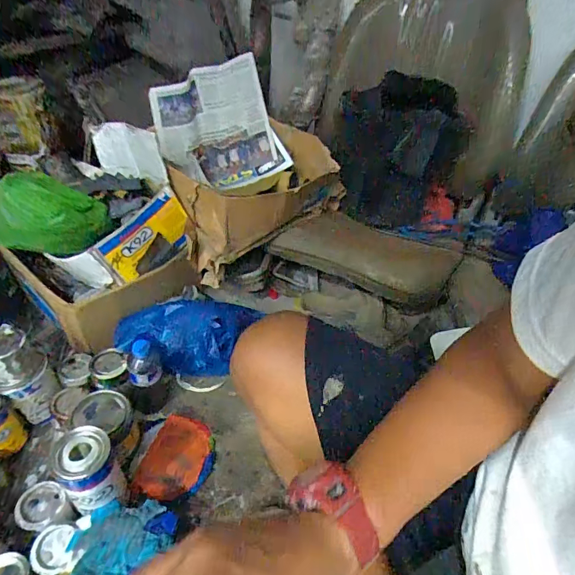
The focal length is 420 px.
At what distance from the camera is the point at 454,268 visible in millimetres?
994

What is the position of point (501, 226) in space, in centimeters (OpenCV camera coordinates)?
(57.6, -16.4, 111.5)

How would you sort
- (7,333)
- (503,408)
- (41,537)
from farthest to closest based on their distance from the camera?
(7,333), (41,537), (503,408)

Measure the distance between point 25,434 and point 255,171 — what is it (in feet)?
2.418

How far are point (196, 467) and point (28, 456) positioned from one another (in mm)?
323

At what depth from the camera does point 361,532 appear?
0.983 feet

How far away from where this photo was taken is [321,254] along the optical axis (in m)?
1.001

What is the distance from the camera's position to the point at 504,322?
1.187ft

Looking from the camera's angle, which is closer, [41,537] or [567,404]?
[567,404]

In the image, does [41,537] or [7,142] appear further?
[7,142]

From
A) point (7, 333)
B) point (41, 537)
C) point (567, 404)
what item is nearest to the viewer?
point (567, 404)

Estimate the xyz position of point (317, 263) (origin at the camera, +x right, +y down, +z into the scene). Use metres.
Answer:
(0.073, -0.058, 1.019)

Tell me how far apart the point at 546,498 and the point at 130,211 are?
871 millimetres

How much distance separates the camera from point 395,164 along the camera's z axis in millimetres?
911

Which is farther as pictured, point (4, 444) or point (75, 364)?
point (75, 364)

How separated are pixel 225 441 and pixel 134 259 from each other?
0.428 m

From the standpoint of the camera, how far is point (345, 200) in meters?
1.032

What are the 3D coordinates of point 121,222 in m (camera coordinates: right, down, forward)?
(-0.356, -0.139, 0.915)

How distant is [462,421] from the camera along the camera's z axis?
0.356 metres

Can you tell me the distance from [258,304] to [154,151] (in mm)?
476

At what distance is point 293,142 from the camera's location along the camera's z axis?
1005mm

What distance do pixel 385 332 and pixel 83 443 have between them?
2.330 ft

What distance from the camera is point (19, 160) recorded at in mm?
1146
